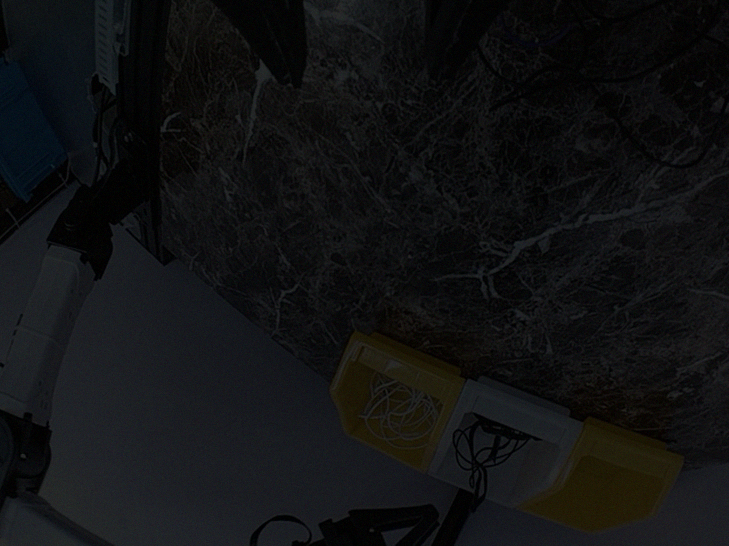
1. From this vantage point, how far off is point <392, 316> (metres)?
The distance from the camera to point <392, 316> is 0.381m.
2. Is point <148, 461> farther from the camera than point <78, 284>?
yes
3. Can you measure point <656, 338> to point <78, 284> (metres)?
Taking depth into account, point <656, 338> and point <78, 284> are 0.546m apart.
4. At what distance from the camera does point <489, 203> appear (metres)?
In camera coordinates, point <489, 203> has a depth of 0.238m.
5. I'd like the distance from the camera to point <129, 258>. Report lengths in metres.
The scene depth at point <129, 258> is 0.616m.
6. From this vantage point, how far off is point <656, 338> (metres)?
From where the picture was taken, point <656, 338> is about 0.233m away.
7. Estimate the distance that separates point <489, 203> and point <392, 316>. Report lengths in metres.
Measured point to point, point <489, 203> and point <392, 316> are 0.176m apart.
